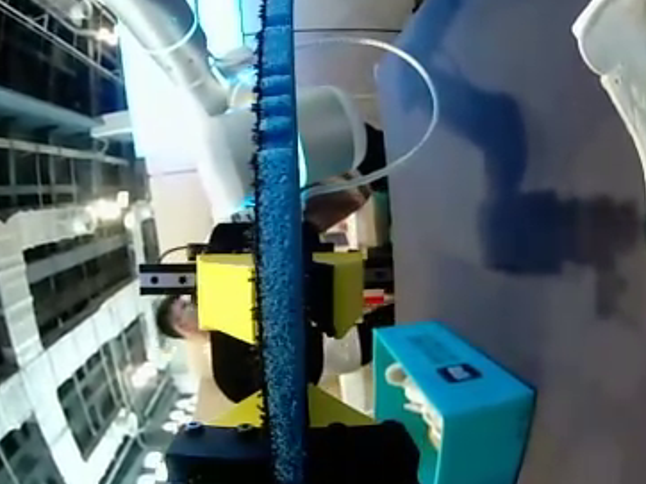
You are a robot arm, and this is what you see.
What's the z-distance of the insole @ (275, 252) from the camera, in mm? About 66 mm
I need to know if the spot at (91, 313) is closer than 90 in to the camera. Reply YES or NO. NO
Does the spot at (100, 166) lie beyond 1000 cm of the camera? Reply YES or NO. NO
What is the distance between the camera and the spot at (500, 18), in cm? About 40.3 cm
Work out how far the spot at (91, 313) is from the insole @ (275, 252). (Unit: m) About 6.351 m
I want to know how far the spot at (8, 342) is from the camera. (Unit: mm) About 3356 mm
